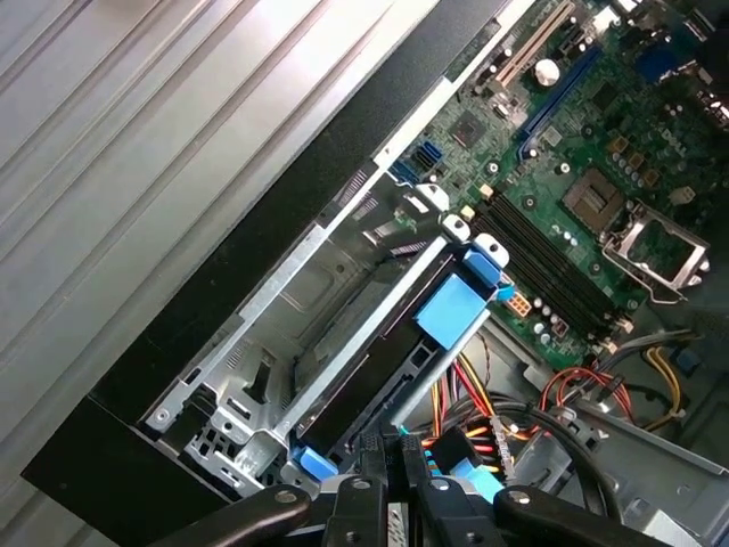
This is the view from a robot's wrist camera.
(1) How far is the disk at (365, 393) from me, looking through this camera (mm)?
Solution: 187 mm.
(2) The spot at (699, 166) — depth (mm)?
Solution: 358 mm.
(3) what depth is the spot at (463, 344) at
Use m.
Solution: 0.20 m.
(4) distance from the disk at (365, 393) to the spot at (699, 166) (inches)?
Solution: 14 in.
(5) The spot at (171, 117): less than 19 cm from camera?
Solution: No.
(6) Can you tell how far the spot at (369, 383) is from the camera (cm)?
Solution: 19 cm.
